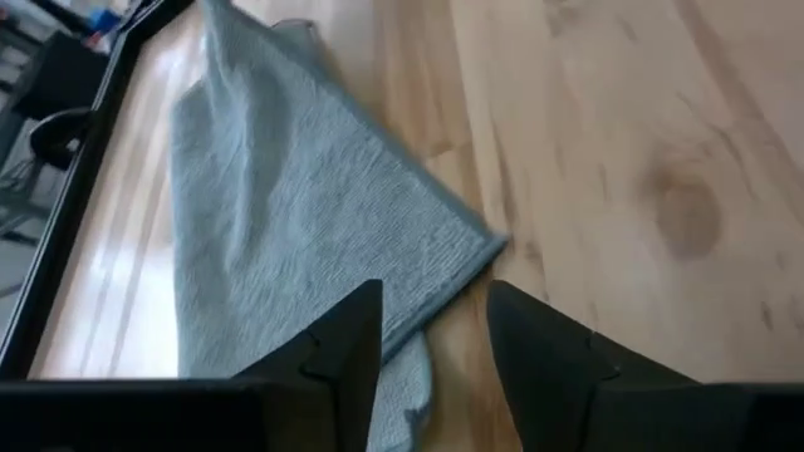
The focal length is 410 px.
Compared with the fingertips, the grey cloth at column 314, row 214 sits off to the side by 57 mm left.
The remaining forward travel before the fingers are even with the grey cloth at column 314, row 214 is 106 mm.
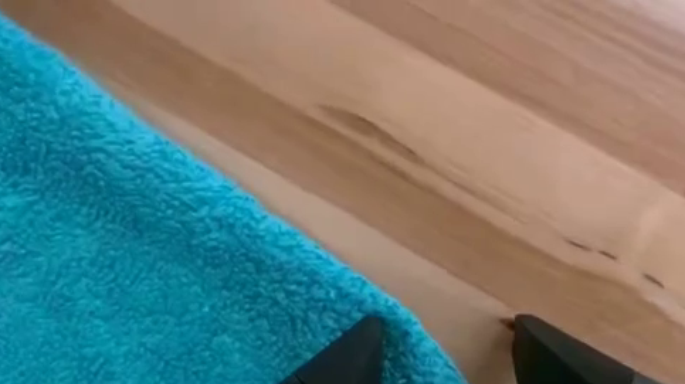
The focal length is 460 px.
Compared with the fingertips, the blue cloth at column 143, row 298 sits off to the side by 77 mm left.
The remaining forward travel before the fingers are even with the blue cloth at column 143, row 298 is 6 mm.
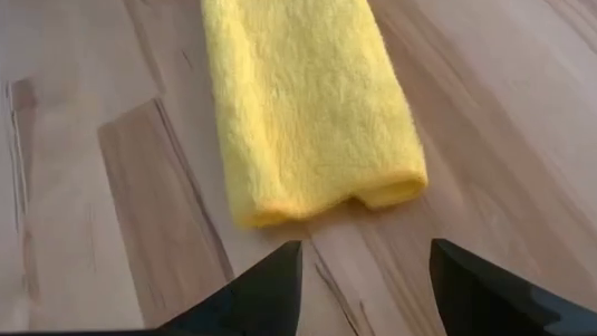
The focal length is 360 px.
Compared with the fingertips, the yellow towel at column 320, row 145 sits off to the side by 18 mm left.
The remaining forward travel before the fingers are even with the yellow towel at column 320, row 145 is 53 mm.
